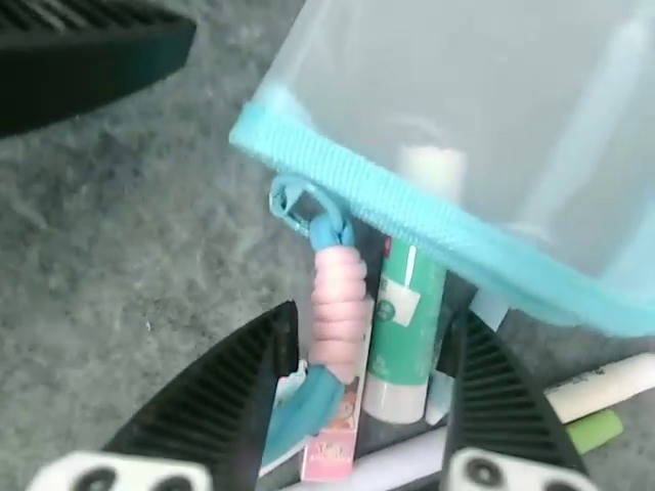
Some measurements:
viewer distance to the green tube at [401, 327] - 13.8 centimetres.
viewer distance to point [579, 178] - 15.2 centimetres.
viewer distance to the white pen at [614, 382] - 15.7 centimetres.
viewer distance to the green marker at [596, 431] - 15.8 centimetres.
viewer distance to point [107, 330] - 14.6 centimetres.
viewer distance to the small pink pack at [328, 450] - 14.3 centimetres.
